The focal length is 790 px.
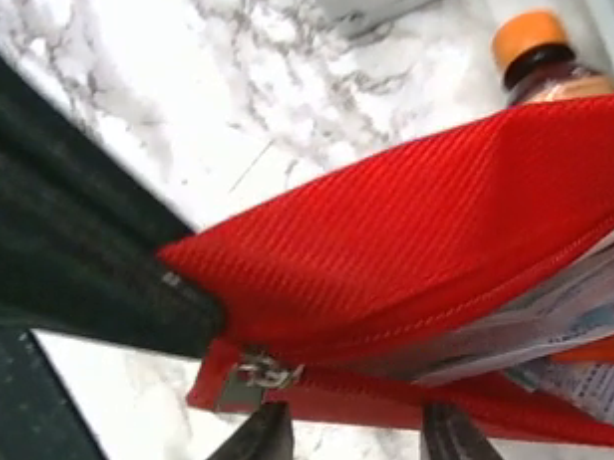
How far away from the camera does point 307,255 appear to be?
0.115 m

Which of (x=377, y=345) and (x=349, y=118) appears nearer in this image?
(x=377, y=345)

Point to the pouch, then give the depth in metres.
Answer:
(591, 196), 0.129 metres

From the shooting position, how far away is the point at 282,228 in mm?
114

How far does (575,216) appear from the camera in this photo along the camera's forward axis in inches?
5.06

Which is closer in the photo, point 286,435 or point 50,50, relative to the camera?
point 286,435

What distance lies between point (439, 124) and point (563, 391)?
0.609ft

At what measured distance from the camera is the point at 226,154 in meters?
0.386

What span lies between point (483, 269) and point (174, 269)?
47mm

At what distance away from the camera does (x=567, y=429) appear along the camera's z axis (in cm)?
17.0

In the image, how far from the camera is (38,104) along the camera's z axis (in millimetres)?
107

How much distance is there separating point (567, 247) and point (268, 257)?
0.052 m

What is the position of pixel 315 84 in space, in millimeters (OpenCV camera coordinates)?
(5, -67, 375)

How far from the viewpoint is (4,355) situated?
1.338 feet

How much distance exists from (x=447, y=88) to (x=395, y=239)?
0.241m

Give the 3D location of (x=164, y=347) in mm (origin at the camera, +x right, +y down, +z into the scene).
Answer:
(-22, 19, 126)

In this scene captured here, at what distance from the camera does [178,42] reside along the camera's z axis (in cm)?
42.3

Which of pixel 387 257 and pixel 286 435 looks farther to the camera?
pixel 286 435
